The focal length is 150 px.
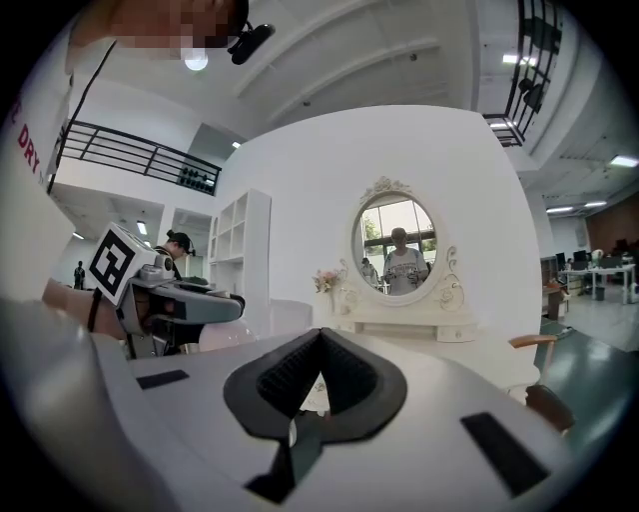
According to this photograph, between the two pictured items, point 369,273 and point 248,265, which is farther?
point 248,265

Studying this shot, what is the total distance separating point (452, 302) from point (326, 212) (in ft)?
3.052

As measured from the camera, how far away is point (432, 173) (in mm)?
675

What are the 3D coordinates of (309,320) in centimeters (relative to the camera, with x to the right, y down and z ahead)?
(-8.8, 48.1, 104.7)

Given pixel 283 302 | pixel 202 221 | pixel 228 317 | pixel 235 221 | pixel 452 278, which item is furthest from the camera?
pixel 202 221

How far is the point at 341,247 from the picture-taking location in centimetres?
95.8

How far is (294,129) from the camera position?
59.93 inches

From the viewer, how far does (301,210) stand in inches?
48.38

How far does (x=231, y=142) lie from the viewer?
11.815 feet

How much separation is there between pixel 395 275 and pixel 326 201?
27.18 inches

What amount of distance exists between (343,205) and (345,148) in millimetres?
501

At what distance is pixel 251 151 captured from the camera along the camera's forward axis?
2177 millimetres

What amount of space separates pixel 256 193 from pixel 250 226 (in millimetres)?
363

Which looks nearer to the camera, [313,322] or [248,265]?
[313,322]

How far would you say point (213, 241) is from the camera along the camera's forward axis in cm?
181.3

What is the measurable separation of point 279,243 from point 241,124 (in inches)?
173.73

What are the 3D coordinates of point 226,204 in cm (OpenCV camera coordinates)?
(-171.0, -90.0, 239.3)

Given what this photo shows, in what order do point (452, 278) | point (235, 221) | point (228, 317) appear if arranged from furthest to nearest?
point (235, 221) → point (452, 278) → point (228, 317)

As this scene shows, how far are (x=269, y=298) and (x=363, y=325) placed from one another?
0.921 m

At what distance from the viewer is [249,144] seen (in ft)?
7.663

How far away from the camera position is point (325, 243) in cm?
103.7

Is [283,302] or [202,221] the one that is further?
[202,221]

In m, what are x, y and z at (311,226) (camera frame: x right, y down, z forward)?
(-0.077, -0.213, 1.136)
